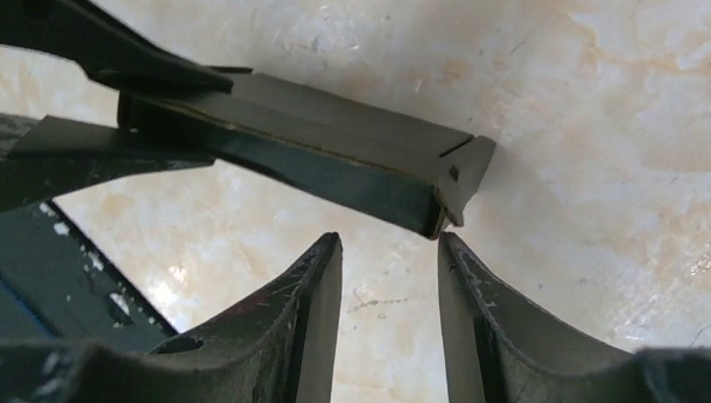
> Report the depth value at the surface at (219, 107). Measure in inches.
7.0 inches
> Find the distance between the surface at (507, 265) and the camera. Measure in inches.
9.3 inches
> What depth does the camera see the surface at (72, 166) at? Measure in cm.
16.3 centimeters
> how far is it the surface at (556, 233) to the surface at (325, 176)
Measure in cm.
11.9 centimeters
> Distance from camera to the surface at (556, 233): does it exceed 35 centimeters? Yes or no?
no
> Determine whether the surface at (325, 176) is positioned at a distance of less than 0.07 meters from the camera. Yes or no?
no
